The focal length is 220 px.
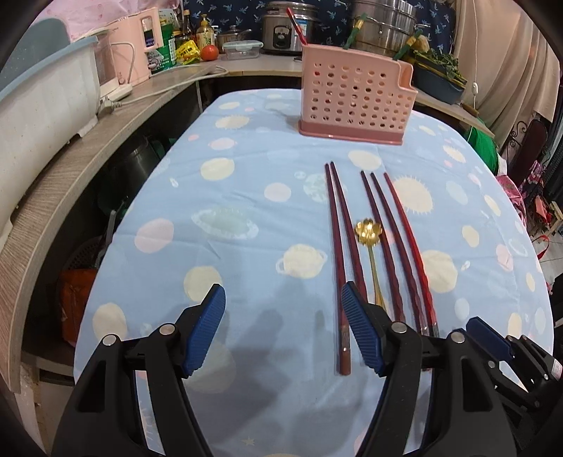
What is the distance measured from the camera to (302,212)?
0.731 ft

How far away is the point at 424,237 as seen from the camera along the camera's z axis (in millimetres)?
205

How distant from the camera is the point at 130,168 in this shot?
416 mm

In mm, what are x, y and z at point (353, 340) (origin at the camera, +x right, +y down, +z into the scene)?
(56, 88, 146)

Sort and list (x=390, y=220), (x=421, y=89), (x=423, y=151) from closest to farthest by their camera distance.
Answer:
(x=390, y=220), (x=423, y=151), (x=421, y=89)

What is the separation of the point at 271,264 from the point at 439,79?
84.9 centimetres

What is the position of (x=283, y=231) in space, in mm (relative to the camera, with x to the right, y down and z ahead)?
(1, 3, 208)

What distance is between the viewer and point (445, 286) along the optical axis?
169 mm

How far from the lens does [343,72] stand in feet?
0.75

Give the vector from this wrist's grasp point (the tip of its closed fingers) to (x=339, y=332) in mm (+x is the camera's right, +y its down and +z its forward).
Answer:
(45, 47, 21)

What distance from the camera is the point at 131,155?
404mm

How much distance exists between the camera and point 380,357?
2.42 inches

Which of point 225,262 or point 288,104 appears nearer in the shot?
point 225,262

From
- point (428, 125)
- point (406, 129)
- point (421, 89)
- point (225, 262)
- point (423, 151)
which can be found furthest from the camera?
point (421, 89)

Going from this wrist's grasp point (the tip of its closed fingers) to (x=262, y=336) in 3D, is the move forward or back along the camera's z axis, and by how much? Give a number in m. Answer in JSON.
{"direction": "forward", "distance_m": 0.019}

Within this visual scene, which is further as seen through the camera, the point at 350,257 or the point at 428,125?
the point at 428,125

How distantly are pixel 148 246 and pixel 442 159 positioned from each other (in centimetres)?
47.5

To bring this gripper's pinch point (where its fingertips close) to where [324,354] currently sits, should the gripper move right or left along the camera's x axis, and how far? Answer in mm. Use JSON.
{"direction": "right", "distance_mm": 32}

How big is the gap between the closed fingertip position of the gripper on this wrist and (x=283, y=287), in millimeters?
46

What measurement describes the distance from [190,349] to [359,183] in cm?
24.8

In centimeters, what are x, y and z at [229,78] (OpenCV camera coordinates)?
(-16.7, -47.6, 55.2)

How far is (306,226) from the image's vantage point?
8.36 inches

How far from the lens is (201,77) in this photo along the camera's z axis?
0.36 m

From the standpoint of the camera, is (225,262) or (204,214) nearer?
(225,262)

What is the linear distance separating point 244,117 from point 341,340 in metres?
0.38

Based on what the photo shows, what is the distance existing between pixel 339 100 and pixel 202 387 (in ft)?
1.20

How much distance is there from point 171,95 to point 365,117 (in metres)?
0.36
